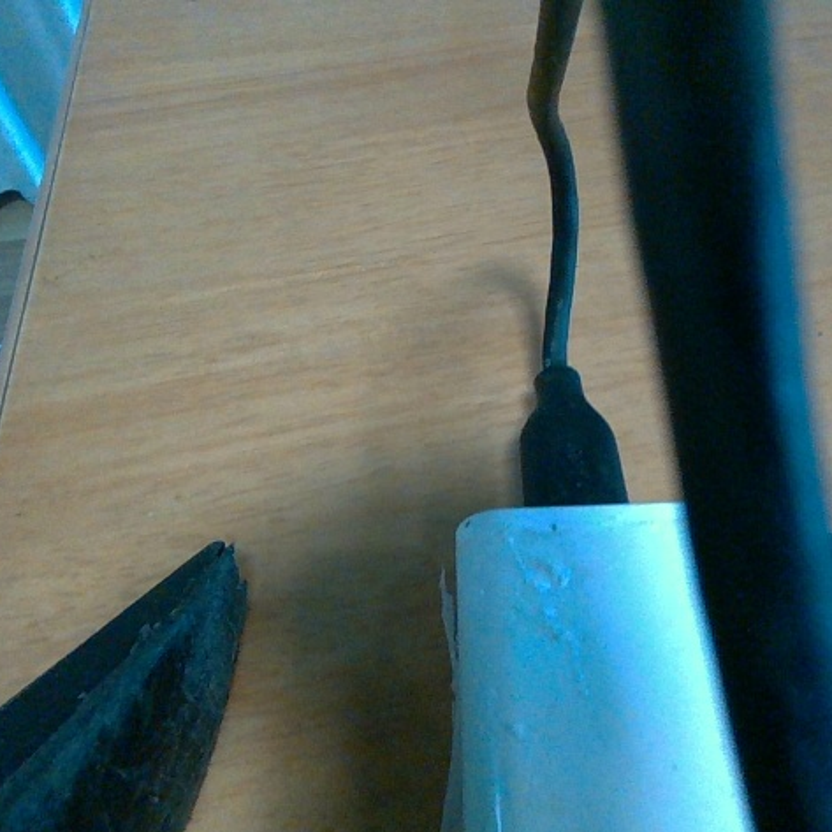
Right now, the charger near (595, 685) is 2.4 cm from the gripper tips.
